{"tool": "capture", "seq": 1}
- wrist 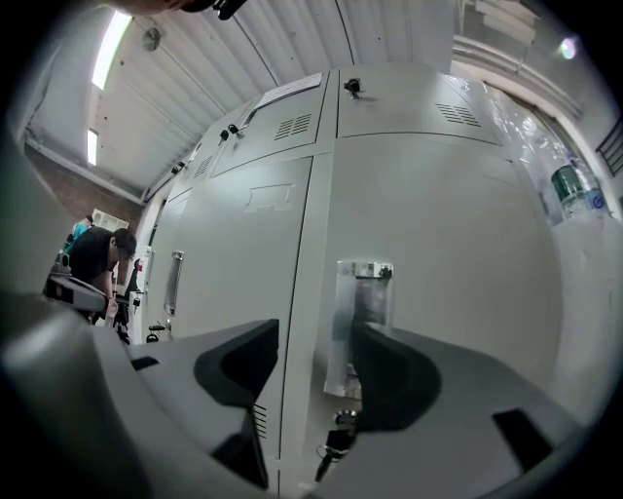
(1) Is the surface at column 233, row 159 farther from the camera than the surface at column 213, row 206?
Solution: yep
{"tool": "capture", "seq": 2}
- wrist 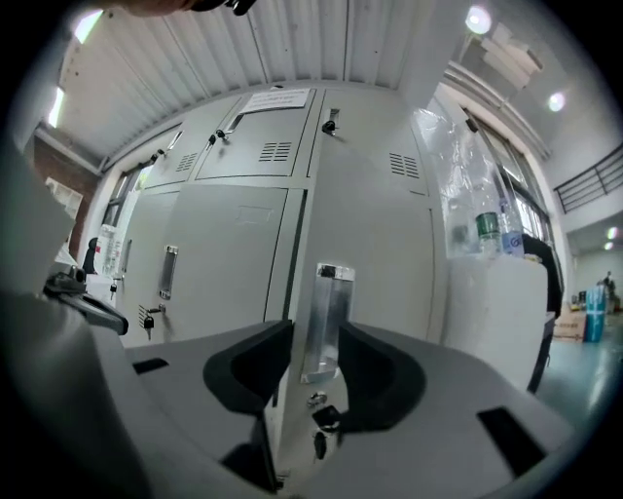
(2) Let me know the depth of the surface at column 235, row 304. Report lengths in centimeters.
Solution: 22.4
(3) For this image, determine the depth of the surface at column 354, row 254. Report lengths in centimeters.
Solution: 23.5
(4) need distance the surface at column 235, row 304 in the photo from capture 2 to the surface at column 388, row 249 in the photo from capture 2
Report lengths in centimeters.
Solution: 27.7
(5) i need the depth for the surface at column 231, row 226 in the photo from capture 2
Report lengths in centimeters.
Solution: 25.4
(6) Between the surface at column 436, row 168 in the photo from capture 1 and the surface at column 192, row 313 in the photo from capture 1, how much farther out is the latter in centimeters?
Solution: 4.9
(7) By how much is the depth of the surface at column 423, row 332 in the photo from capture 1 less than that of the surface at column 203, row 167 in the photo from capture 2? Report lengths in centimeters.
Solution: 21.1
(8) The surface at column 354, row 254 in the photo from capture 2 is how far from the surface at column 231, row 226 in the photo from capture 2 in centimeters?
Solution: 22.9
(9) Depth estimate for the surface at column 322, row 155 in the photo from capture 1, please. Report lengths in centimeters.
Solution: 17.6
